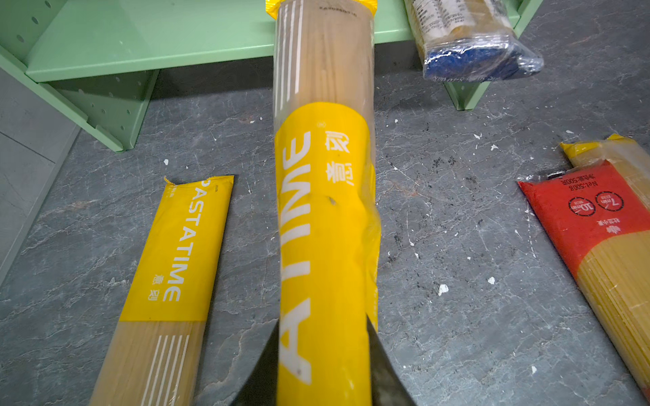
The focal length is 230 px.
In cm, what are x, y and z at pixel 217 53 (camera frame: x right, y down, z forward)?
(-10.1, -12.4, 21.5)

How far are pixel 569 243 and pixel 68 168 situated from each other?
62.2cm

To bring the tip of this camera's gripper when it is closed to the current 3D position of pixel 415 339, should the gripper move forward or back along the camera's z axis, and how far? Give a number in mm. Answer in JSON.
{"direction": "forward", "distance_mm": 120}

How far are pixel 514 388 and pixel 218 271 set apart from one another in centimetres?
29.7

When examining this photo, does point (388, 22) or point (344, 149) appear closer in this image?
point (344, 149)

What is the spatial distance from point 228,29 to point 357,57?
0.171m

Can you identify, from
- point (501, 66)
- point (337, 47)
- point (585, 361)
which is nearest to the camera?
point (337, 47)

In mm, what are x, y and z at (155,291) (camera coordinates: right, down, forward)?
(-160, 87, 216)

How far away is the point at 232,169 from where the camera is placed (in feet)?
1.005

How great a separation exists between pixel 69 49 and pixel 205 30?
0.134 meters

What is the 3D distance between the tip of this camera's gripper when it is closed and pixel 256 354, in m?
0.164

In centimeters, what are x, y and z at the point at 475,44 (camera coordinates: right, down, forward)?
(10.6, -9.9, 16.0)

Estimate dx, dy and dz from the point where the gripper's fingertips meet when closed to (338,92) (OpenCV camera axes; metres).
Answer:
(0.007, -0.096, 0.014)

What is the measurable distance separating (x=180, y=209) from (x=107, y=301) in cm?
11.5

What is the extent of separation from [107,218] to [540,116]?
598 millimetres

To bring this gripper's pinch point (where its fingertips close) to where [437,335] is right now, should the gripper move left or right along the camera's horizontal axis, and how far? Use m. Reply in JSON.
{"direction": "right", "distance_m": 0.108}

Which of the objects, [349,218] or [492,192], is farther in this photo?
[492,192]

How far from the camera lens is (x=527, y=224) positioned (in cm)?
25.9

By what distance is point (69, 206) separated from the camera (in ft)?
0.960

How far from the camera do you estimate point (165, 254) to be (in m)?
0.231

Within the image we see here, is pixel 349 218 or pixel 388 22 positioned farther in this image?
pixel 388 22

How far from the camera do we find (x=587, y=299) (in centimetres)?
22.1

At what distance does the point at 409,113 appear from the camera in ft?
1.104

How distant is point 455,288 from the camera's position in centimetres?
23.3

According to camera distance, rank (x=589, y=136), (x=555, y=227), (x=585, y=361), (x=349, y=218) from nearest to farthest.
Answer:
(x=349, y=218)
(x=585, y=361)
(x=555, y=227)
(x=589, y=136)

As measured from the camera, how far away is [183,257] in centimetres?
22.9

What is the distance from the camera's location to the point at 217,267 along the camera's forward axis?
25.1 cm
